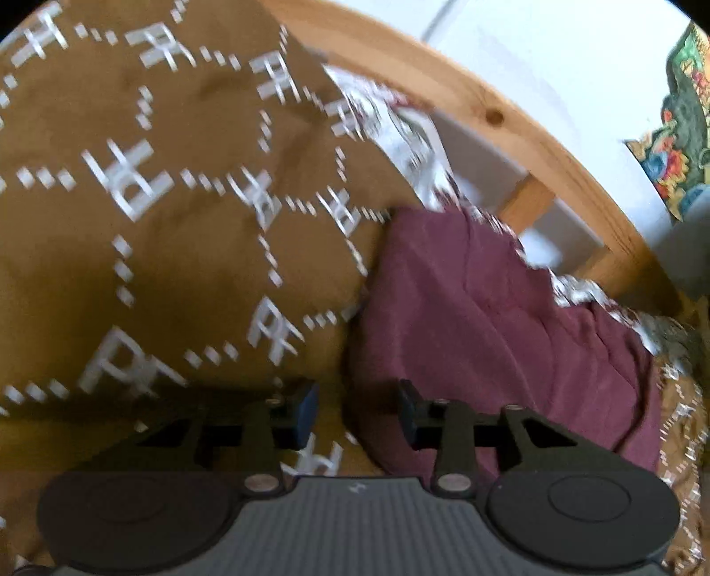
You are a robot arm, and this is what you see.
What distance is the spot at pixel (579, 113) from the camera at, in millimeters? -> Roughly 307 millimeters.
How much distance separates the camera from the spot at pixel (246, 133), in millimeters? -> Roughly 142 millimeters.
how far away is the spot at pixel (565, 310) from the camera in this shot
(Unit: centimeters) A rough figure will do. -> Roughly 33 centimeters.
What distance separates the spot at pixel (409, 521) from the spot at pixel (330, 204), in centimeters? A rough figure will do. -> Roughly 19 centimeters.
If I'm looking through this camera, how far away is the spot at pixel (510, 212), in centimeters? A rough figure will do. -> Roughly 36 centimeters.
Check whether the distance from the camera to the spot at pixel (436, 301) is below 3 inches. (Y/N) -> N.
